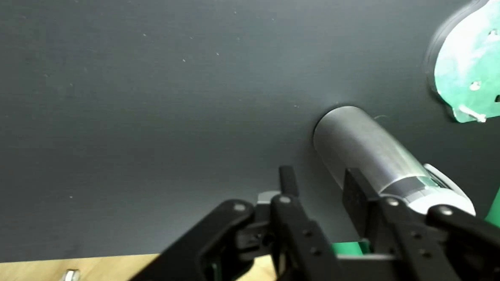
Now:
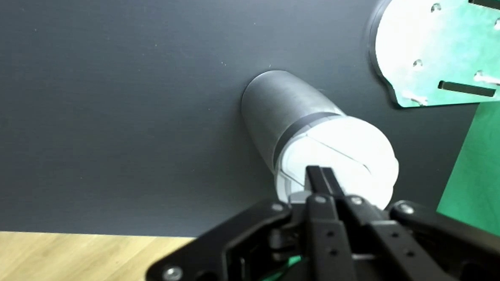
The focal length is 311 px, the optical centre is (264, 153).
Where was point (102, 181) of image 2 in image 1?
[200, 211]
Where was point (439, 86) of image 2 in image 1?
[496, 100]
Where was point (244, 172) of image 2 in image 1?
[316, 192]
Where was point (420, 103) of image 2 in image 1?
[477, 117]
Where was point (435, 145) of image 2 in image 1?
[491, 149]
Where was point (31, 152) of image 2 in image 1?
[145, 195]
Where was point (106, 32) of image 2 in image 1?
[199, 95]
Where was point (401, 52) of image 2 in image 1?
[459, 76]
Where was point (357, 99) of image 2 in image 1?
[416, 119]
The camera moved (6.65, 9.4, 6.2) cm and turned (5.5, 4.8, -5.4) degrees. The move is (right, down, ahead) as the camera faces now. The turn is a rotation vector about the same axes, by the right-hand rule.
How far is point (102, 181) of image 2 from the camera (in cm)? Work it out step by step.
Match in image 1: (200, 211)
Lens distortion: small
With the camera's turn undone = (200, 211) rotated by (-5.5, -4.8, 5.4) degrees = (164, 236)
Shift in x = 164 - 102 = 62 px
Pixels from centre = 164 - 264 = -100 px
Depth = (focal length * move right - pixels from centre * move ahead) / shift = (311 * 6.65 - (-100) * 6.2) / 62 = (2068.15 - (-620)) / 62 = 2688.15 / 62 = 43.4 cm
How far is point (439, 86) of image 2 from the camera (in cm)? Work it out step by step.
Match in image 1: (496, 100)
Lens distortion: small
With the camera's turn undone = (496, 100) rotated by (-5.5, -4.8, 5.4) degrees = (458, 152)
Shift in y = 152 - 86 = 66 px
Pixels from centre = 152 - 153 = -1 px
Depth = (focal length * move down - pixels from centre * move ahead) / shift = (311 * 9.4 - (-1) * 6.2) / 66 = (2923.4 - (-6.2)) / 66 = 2929.6 / 66 = 44.4 cm
